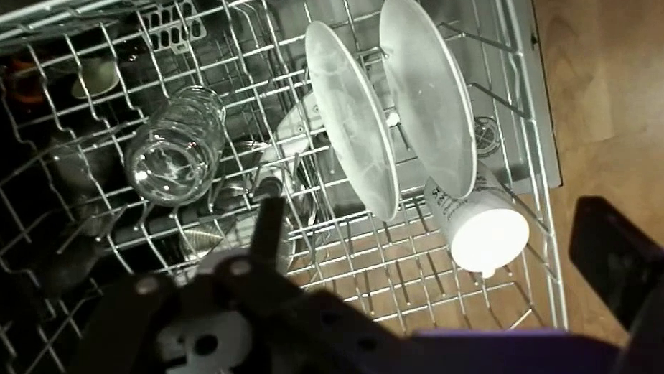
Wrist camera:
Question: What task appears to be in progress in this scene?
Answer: A gripper appears to be loading or unloading a dishwasher.

Question: Find the depth of the surface at x=240, y=118. Answer in millimetres. Answer in a sentence.
Answer: I'd estimate 610 mm.

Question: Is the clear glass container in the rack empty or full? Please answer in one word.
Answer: Empty

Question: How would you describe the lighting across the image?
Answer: The lighting is uneven, with a dark area on the left and a very bright, overexposed spot at the lower right.

Question: Depth estimate for the spot at x=431, y=94, please. Answer in millimetres. Answer in a sentence.
Answer: I'd estimate 464 mm.

